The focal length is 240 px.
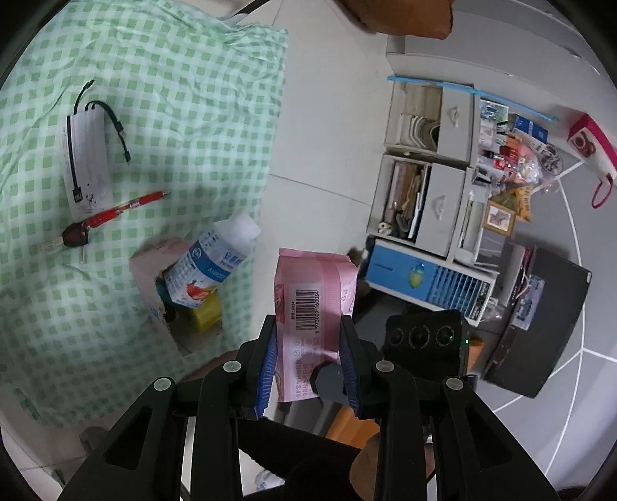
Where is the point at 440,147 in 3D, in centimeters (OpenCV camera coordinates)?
(59.9, -50.6, 87.6)

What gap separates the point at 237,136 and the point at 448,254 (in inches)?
36.52

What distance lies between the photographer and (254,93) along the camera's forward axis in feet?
1.219

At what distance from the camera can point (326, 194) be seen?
2.465ft

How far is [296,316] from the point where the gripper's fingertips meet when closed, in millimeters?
11

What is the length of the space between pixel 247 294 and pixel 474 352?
1213 millimetres

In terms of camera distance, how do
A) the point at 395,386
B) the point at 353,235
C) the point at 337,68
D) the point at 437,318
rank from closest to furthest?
the point at 395,386 → the point at 437,318 → the point at 337,68 → the point at 353,235

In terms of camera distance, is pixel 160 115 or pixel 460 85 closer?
pixel 160 115

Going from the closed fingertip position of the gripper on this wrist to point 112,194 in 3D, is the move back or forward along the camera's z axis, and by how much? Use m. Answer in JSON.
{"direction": "forward", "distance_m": 0.108}

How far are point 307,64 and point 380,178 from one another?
26.95 inches

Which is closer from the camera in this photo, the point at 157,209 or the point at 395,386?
the point at 395,386

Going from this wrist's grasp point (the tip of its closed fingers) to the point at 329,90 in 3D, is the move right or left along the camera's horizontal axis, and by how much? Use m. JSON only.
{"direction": "right", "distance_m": 0.065}

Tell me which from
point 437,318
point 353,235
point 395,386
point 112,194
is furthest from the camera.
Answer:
point 353,235

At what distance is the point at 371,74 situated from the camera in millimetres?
752

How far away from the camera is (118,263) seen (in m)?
0.279

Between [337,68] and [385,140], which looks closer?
[337,68]

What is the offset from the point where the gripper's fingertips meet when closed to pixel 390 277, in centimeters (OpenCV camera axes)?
(39.8, 5.5, 97.7)

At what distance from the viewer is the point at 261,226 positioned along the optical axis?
57.3 cm

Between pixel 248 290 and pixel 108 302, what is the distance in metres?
0.320

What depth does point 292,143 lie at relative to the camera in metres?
0.563

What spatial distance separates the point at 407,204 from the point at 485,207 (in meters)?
0.401

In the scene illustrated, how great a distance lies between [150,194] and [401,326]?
0.358 meters

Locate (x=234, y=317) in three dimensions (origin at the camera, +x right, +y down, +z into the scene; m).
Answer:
(-0.167, 0.133, 0.518)

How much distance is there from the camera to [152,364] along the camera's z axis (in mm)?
367

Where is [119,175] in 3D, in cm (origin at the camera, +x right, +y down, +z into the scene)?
(-26.2, -11.6, 24.2)

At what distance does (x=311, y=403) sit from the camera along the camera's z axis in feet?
2.735

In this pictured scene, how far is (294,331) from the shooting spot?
0.123 meters
